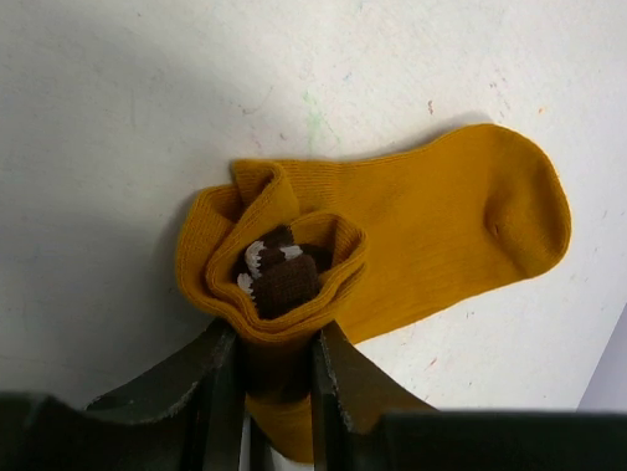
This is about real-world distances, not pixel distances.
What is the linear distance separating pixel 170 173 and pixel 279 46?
0.05 m

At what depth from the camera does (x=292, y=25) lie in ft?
0.45

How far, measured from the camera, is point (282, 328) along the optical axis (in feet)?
0.41

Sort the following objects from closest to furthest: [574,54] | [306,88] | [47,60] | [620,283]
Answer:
[47,60], [306,88], [574,54], [620,283]

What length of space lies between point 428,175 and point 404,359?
102 mm

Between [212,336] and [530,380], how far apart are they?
40.4 cm

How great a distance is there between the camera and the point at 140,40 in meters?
0.11

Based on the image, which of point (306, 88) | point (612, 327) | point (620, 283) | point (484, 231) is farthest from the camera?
point (612, 327)

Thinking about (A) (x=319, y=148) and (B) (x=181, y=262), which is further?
(A) (x=319, y=148)

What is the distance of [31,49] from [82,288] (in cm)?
5.4

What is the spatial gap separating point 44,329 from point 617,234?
515mm

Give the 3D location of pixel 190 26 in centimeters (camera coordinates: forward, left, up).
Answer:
(11.7, 2.9, 5.0)

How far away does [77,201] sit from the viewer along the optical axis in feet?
0.36

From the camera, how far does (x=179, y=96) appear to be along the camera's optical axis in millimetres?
120

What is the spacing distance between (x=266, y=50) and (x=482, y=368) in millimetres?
278

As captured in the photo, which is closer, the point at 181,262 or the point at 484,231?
the point at 181,262

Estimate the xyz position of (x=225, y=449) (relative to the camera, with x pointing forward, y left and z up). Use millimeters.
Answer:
(91, 17, -41)

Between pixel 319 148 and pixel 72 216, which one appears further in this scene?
pixel 319 148

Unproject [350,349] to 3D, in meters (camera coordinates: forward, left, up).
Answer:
(0.105, -0.008, -0.025)

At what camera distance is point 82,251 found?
11.4 cm

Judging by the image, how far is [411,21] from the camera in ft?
0.56

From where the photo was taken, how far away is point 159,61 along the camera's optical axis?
0.374ft

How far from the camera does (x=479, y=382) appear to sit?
0.34 m
